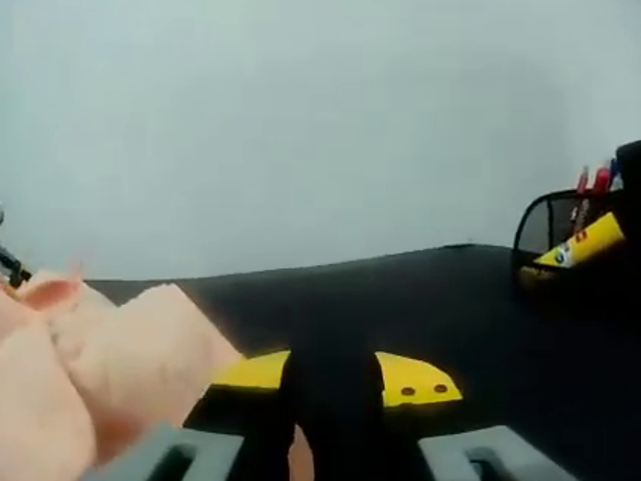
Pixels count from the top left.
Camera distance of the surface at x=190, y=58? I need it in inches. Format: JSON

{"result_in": 18.2}

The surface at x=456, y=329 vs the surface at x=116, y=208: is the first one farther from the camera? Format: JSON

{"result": false}

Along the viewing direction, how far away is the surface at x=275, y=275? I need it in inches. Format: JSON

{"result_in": 19.1}

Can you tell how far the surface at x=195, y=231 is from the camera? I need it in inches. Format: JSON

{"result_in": 19.9}

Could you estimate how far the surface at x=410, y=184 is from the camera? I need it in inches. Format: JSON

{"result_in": 20.3}

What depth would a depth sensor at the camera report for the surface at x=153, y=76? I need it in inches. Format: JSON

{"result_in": 18.1}

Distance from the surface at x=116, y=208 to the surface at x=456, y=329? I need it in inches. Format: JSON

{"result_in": 21.8}

